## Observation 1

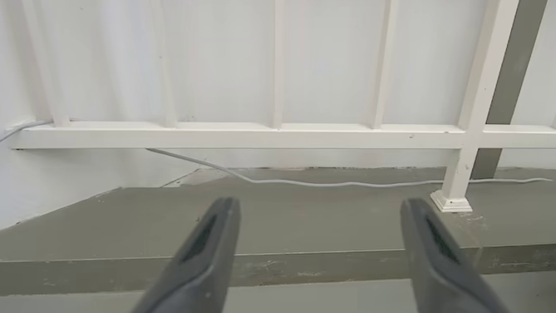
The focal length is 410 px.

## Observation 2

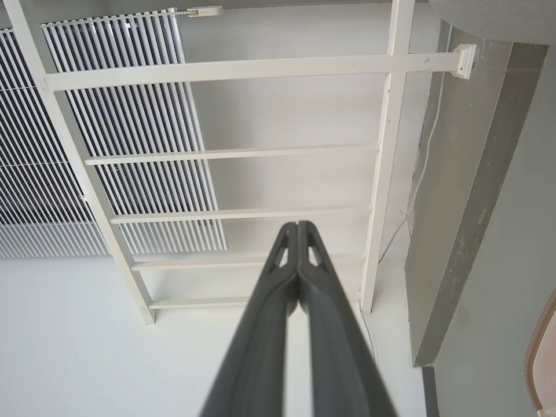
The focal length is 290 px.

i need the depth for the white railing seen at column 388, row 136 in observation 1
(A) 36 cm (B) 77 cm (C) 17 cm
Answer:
B
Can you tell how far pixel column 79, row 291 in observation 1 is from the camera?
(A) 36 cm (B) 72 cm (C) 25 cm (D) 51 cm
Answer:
B
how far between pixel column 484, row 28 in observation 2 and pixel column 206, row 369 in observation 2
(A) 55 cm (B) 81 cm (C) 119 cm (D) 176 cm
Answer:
C
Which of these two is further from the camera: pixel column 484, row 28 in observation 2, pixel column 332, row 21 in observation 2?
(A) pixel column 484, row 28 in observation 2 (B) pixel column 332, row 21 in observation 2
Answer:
B
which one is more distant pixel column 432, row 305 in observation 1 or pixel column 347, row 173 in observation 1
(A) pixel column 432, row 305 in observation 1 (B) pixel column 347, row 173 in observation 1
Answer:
B
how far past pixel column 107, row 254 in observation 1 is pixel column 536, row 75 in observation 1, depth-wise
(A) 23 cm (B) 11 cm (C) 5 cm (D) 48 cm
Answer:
A
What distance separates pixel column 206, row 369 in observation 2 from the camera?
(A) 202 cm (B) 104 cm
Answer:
B
